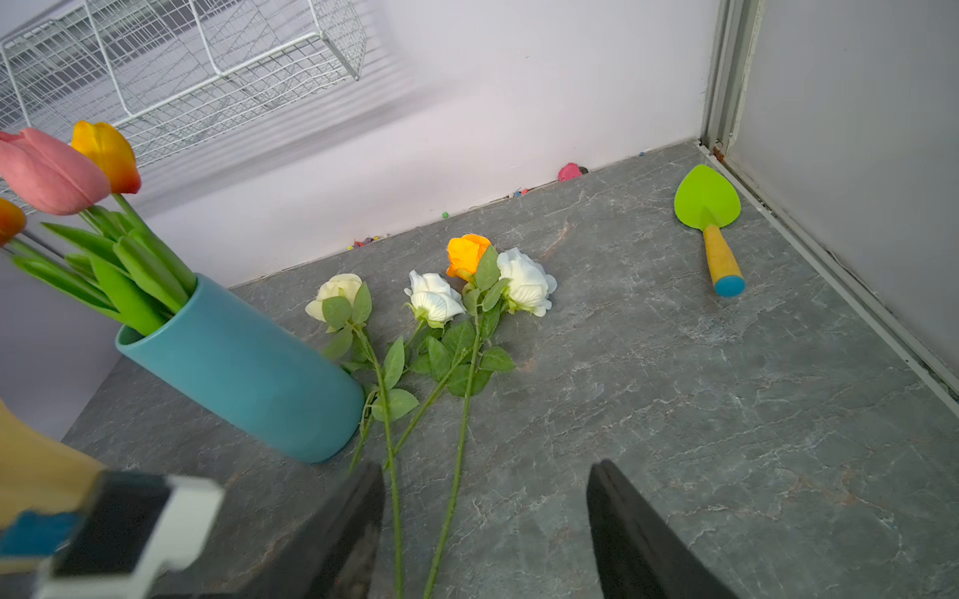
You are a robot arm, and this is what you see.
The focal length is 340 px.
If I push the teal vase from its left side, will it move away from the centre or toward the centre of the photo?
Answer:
Toward the centre
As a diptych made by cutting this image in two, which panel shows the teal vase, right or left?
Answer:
Left
